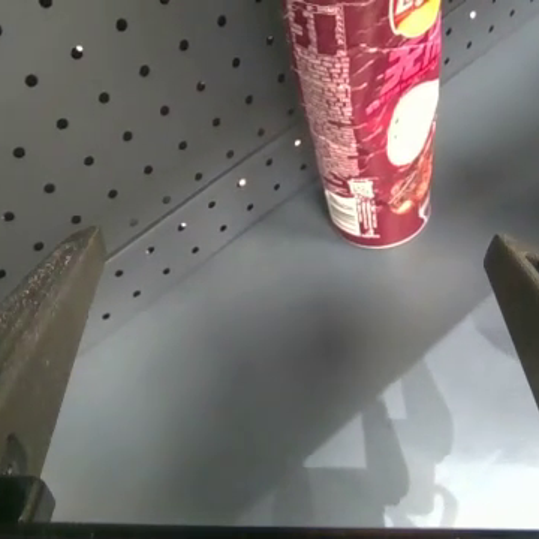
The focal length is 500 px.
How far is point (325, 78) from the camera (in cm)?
22.8
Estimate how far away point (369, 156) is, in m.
0.26
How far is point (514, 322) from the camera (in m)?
0.11
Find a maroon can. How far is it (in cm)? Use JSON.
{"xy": [364, 42], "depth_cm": 21.0}
